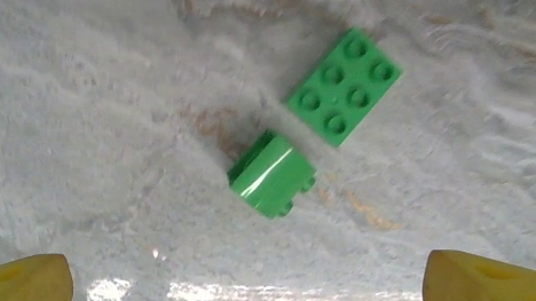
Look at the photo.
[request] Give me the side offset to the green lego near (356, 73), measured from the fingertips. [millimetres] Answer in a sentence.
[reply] For the fingers to line up with the green lego near (356, 73), the hand should shift 51 millimetres right.
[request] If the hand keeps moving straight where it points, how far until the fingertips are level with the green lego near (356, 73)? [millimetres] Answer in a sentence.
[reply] The axial distance from the jaws to the green lego near (356, 73) is 125 millimetres.
